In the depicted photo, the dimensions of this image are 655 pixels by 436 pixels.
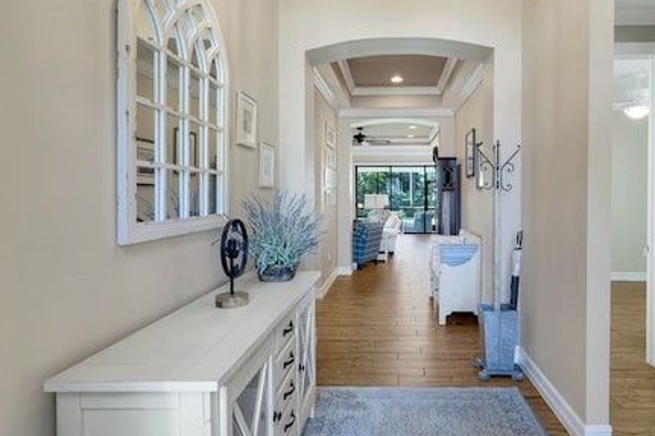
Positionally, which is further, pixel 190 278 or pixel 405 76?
pixel 405 76

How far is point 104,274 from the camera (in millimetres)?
1472

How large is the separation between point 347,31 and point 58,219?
2.71m

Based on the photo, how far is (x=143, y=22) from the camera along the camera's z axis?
1.62 metres

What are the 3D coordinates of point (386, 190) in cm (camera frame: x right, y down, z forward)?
(233, -106, 1620)

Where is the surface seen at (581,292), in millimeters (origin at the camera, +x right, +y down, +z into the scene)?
(1367, 399, 2166)

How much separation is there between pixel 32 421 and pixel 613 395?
10.2 feet

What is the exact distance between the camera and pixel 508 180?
317 centimetres

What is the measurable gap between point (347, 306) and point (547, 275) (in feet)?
9.45

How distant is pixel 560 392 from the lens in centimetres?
245

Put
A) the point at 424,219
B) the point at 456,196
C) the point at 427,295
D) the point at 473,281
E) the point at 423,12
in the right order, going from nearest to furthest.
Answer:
the point at 423,12 → the point at 473,281 → the point at 427,295 → the point at 456,196 → the point at 424,219

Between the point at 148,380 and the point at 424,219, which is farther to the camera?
the point at 424,219

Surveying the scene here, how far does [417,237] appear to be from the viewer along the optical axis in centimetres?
1434

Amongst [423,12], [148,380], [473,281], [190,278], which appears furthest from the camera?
[473,281]

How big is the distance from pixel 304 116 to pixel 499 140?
1.55 m

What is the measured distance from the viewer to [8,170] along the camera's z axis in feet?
3.68

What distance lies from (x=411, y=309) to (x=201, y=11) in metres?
3.90

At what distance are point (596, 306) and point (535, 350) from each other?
887mm

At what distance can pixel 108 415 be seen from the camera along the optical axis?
1220 mm

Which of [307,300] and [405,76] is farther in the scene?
[405,76]

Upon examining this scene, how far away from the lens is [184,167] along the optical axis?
6.28ft

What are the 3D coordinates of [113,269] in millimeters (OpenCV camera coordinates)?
(-688, 166, 1513)

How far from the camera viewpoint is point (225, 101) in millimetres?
2318
